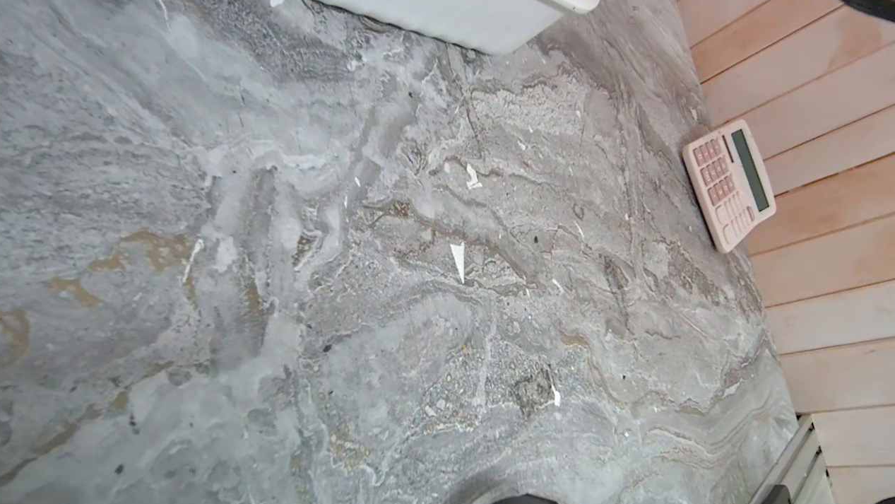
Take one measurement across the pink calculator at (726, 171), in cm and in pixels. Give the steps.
True size ≈ 11.5 cm
Edge pixels: (711, 131), (749, 231)
Size in the image = √((749 - 711)² + (231 - 131)²) = 107 px
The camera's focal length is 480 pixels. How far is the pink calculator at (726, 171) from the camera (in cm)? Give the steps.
Depth = focal length · true size / size in the image = 480 · 11.5 / 107 = 51.6 cm
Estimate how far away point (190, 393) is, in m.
0.142
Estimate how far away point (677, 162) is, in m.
0.497
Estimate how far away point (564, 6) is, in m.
0.239
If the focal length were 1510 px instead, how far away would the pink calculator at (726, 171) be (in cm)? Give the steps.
Depth = focal length · true size / size in the image = 1510 · 11.5 / 107 = 162.3 cm
